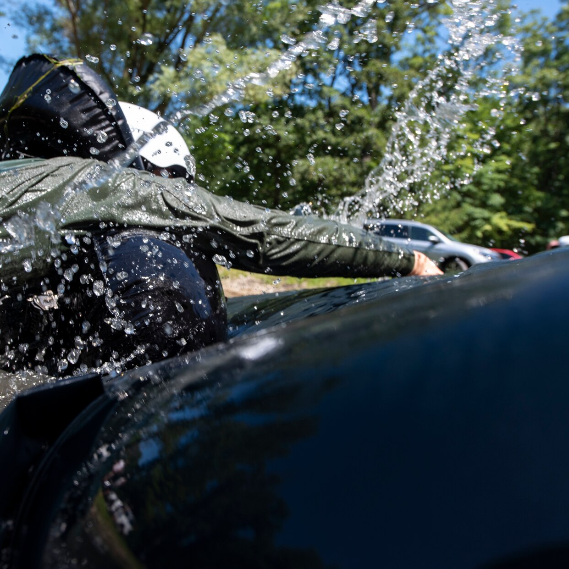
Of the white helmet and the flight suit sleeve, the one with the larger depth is the white helmet.
